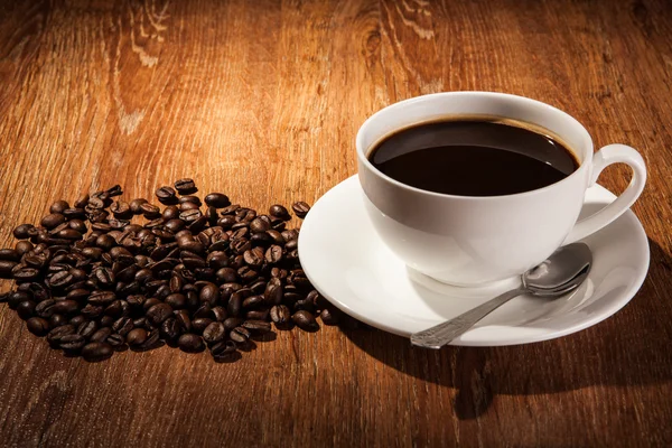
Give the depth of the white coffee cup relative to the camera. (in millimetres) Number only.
447
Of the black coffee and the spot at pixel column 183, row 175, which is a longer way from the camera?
spot at pixel column 183, row 175
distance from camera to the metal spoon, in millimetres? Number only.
480
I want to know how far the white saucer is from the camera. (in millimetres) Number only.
478
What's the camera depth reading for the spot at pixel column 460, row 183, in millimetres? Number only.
469
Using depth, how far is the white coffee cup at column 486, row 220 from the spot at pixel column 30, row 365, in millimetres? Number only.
203
